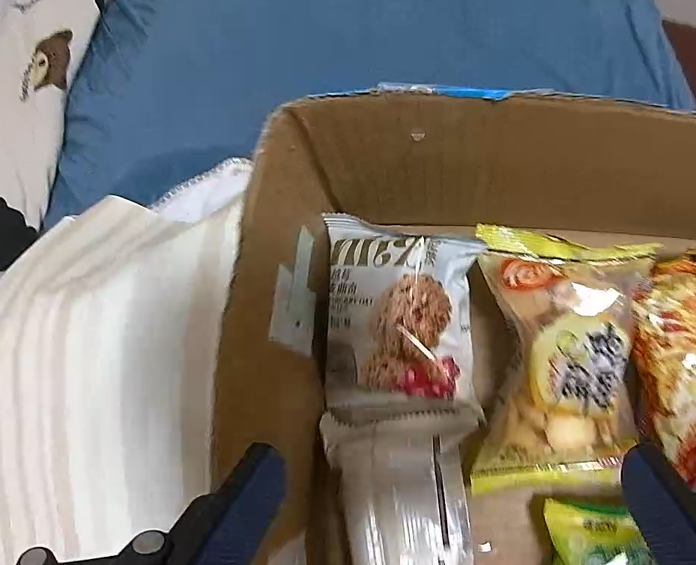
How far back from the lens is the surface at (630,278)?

196 millimetres

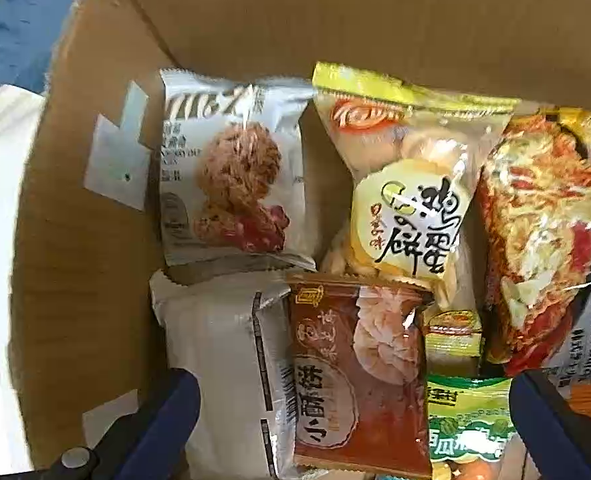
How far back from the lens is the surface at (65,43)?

129 millimetres

